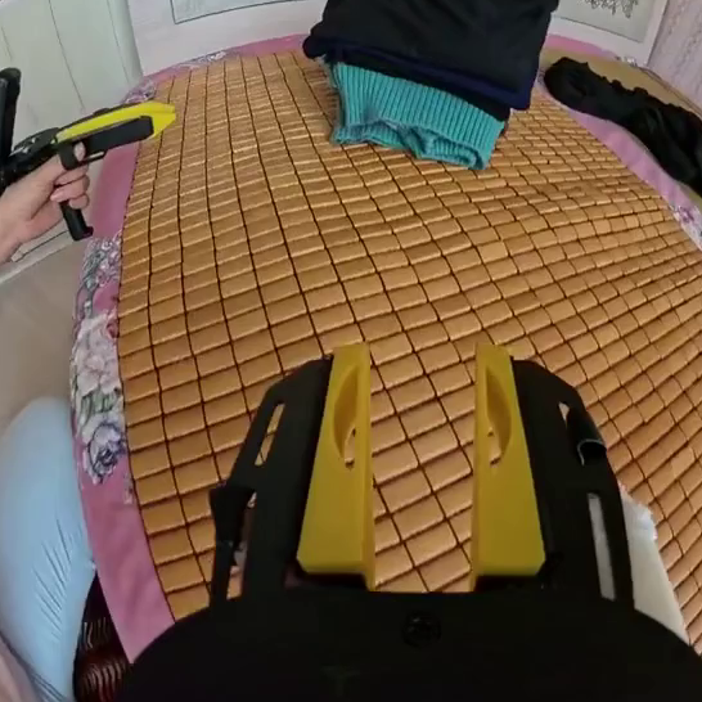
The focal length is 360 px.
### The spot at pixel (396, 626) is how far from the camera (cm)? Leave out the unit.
4.4

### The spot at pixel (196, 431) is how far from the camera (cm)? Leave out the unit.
25.3

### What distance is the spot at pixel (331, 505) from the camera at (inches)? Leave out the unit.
2.8

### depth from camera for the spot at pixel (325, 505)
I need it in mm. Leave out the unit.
70

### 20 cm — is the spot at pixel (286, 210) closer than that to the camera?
No.

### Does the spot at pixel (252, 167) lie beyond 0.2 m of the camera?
Yes.

